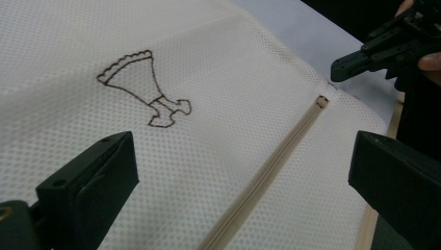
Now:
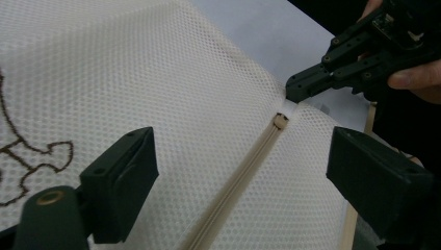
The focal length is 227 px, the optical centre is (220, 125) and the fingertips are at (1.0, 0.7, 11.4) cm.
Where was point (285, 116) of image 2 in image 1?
[326, 98]
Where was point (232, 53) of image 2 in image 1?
[283, 52]
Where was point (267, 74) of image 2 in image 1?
[311, 67]
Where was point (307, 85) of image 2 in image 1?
[349, 67]
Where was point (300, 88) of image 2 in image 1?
[343, 68]
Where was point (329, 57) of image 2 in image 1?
[367, 46]
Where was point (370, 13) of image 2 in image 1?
[403, 12]
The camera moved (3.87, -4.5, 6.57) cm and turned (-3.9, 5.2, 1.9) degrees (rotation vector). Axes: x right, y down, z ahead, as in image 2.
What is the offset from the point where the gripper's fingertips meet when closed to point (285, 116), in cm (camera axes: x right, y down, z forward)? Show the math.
Same point in image 1: (326, 98)
Lens distortion: small
Corrected for the turn = (326, 98) rotated by (3.9, -5.2, -1.9) degrees = (302, 80)
Shift in y = 80 − 116 = -36 px
Pixels from centre = 80 − 125 = -45 px
Depth = (focal length × move down − pixels from centre × move ahead) ÷ shift = (227 × (-4.5) − (-45) × 6.57) ÷ (-36) = (-1021.5 − (-295.65)) ÷ (-36) = -725.85 ÷ (-36) = 20.2 cm
Right of the camera = (x − centre x) × depth ÷ focal length = (285 − 220) × 20.2 ÷ 227 = 5.8 cm
Down from the camera = (y − centre y) × depth ÷ focal length = (116 − 125) × 20.2 ÷ 227 = -0.8 cm
Offset = (right, down, depth) − fingertips = (5.8, -0.8, 20.2) − (1.0, 0.7, 11.4) = (4.8, -1.5, 8.8) cm
Is that point where the fingertips would close? no
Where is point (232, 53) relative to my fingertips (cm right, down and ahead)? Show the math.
Same point in image 1: (283, 52)
Lens distortion: small
Corrected for the turn = (283, 52) rotated by (3.9, -5.2, -1.9) degrees = (260, 35)
Shift in x = 260 − 232 = 28 px
Pixels from centre = 260 − 220 = 40 px
Depth = (focal length × move right − pixels from centre × move ahead) ÷ shift = (227 × 3.87 − 40 × 6.57) ÷ 28 = (878.49 − 262.8) ÷ 28 = 615.69 ÷ 28 = 22.0 cm
Right of the camera = (x − centre x) × depth ÷ focal length = (232 − 220) × 22.0 ÷ 227 = 1.2 cm
Down from the camera = (y − centre y) × depth ÷ focal length = (53 − 125) × 22.0 ÷ 227 = -7.0 cm
Offset = (right, down, depth) − fingertips = (1.2, -7.0, 22.0) − (1.0, 0.7, 11.4) = (0.2, -7.7, 10.6) cm
Is that point where the fingertips would close? no
